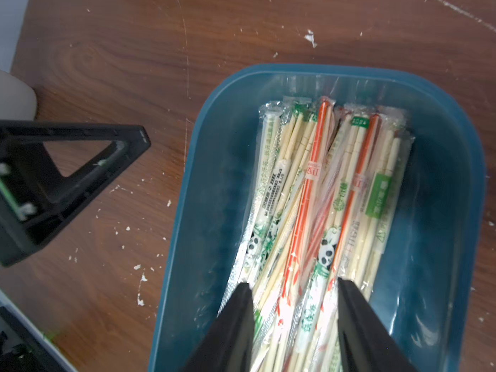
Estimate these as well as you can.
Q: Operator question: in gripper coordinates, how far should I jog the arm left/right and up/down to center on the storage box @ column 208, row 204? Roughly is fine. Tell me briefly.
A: Shift 6 cm left and 2 cm down.
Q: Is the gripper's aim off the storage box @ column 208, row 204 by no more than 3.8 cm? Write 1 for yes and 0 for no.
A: 0
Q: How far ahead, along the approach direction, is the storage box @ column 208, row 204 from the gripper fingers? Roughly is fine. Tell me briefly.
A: That'd be 9 cm.
